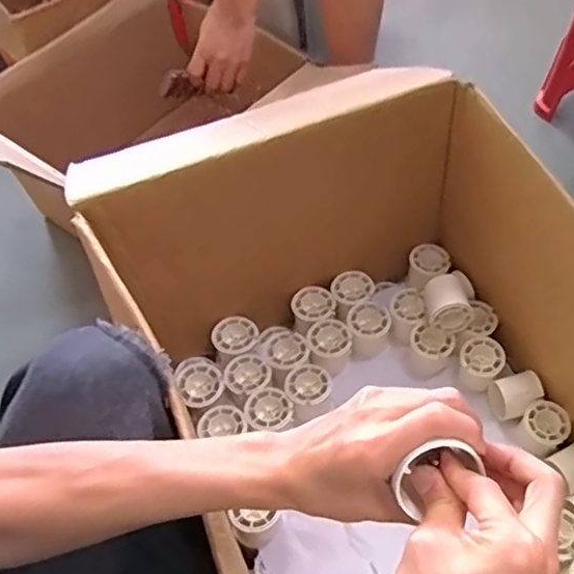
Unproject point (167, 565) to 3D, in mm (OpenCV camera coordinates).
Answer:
(-90, 207, 443)

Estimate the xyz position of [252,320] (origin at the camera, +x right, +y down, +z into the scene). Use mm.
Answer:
(-42, 46, 809)

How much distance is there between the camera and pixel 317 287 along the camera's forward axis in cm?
79.7

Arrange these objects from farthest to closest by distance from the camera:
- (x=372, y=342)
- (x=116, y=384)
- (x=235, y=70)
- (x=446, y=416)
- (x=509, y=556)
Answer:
(x=235, y=70) > (x=372, y=342) > (x=116, y=384) > (x=446, y=416) > (x=509, y=556)

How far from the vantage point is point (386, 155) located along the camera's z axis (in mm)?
709

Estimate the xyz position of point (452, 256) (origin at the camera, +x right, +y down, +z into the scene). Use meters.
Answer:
(0.224, -0.041, 0.812)

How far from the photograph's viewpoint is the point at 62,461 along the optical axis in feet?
1.241

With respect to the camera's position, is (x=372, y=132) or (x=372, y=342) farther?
(x=372, y=342)

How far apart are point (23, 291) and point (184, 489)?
1.142m

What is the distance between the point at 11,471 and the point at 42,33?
102.7 centimetres

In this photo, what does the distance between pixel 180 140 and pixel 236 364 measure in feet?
0.888

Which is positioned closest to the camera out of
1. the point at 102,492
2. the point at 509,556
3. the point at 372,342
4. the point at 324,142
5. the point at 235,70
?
the point at 509,556

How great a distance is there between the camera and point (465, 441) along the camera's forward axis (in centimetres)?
31.2

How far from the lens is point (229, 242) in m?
0.720

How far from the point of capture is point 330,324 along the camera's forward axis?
0.763 m

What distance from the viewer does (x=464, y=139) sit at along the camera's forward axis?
0.691 m

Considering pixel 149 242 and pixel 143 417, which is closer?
pixel 143 417

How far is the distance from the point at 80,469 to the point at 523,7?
1901 mm

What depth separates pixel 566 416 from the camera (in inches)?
25.67

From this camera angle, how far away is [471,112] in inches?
26.03

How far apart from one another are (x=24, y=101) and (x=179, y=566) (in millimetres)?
955

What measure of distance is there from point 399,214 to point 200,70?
43.7 cm
